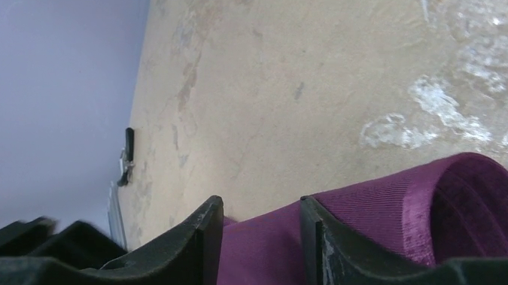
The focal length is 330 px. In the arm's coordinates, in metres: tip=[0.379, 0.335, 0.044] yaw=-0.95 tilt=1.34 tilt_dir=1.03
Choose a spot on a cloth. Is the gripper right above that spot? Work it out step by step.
Cloth: pixel (449, 208)
Going straight down, the gripper lands at: (283, 203)
Offset right in the picture: about 0.077 m
Offset up in the picture: about -0.008 m
Picture right, in the arm's axes = (cos(yaw), sin(yaw)) = (cos(-0.95), sin(-0.95)) = (0.582, -0.813)
Picture up, in the arm's axes = (-sin(yaw), cos(yaw)) = (0.813, 0.582)
Move = offset right * picture right + offset up * picture up = 0.077 * (0.582, -0.813) + (-0.008) * (0.813, 0.582) = (0.038, -0.067) m
New position = tip + move = (0.379, 0.335) + (0.038, -0.067) = (0.417, 0.268) m
Length of the move = sqrt(0.038^2 + (-0.067)^2) = 0.077 m
Lined up (within 0.02 m)? 0.077 >= 0.02, so no
